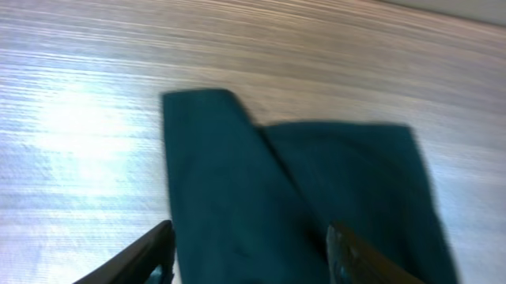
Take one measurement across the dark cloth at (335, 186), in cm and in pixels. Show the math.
Real size ≈ 27.1 cm
Edge pixels: (169, 186), (428, 186)
Size in pixels = 428 − 169 = 259 px
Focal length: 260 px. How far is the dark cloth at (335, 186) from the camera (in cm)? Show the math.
Distance from the camera = focal length × real size / size in pixels = 260 × 27.1 / 259 = 27.2 cm
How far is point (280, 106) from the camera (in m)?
0.259
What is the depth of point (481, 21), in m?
0.288
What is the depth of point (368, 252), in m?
0.068
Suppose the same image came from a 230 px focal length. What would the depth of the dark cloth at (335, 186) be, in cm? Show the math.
Distance from the camera = focal length × real size / size in pixels = 230 × 27.1 / 259 = 24.1 cm
